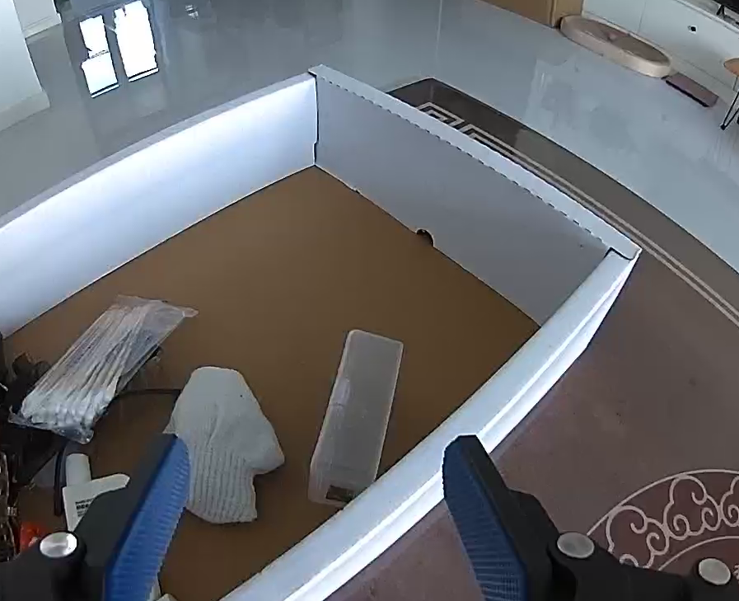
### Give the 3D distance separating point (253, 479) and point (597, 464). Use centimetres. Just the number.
21.0

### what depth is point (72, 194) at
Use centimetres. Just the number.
30.3

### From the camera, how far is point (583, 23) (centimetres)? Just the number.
223.8

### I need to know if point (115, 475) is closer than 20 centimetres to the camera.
no

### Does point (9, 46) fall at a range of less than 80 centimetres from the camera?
no

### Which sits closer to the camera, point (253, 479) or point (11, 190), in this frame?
point (253, 479)

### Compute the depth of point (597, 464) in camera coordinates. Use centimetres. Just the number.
28.6

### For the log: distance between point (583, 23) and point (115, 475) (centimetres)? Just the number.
285.0

